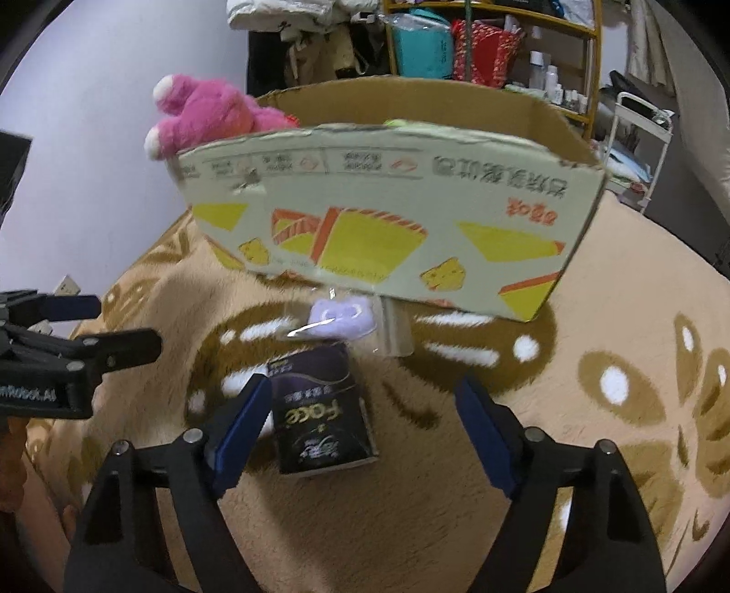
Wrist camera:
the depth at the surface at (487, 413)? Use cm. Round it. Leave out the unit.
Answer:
8
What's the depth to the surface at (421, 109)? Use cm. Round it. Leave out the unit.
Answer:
19
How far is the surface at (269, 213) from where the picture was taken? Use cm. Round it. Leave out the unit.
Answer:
15
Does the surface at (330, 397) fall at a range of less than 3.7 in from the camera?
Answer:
No
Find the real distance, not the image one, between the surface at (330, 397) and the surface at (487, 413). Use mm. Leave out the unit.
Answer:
76
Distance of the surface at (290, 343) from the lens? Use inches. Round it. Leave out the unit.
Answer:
7
